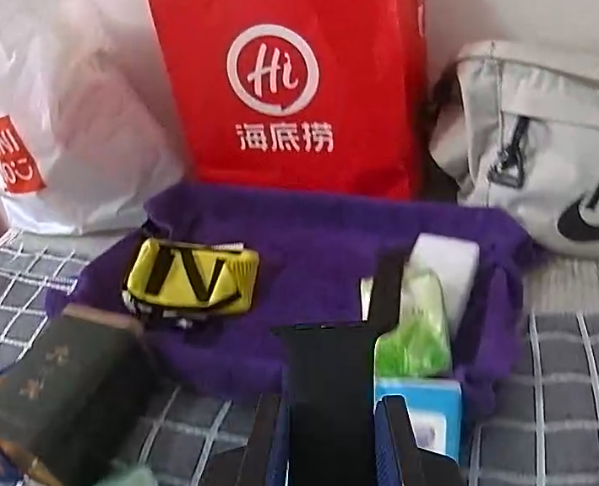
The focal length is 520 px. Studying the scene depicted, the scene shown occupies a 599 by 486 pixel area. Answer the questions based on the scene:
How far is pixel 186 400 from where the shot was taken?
35.2 centimetres

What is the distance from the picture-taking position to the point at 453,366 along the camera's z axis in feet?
1.031

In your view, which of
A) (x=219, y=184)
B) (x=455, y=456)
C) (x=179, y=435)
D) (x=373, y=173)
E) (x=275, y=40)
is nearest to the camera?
(x=455, y=456)

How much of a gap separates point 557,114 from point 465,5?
0.541 ft

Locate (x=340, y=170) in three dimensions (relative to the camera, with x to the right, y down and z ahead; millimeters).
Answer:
(37, -67, 472)

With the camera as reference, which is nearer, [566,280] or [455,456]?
[455,456]

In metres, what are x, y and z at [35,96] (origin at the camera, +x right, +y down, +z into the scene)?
(-0.245, -0.138, 0.426)

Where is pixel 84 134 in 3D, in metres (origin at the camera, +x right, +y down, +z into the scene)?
(-0.207, -0.106, 0.465)

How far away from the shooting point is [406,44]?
0.403 metres

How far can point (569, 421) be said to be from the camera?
287 mm

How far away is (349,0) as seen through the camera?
1.245 feet

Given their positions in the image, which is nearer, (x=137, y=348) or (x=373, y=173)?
(x=137, y=348)

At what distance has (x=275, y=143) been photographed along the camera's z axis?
47.8 centimetres

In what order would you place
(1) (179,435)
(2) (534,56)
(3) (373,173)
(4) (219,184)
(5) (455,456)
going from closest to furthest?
(5) (455,456)
(1) (179,435)
(2) (534,56)
(3) (373,173)
(4) (219,184)

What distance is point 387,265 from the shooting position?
0.361 meters

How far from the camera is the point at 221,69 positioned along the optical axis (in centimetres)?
45.0

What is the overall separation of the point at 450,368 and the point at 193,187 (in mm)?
328

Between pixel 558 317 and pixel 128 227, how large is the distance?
42.6 cm

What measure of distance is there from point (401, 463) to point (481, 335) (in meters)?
0.266

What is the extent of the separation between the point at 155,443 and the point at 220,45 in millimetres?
330

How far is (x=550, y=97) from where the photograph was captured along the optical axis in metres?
0.372

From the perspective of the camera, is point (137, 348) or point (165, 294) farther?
point (165, 294)

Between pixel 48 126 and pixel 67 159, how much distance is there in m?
0.040
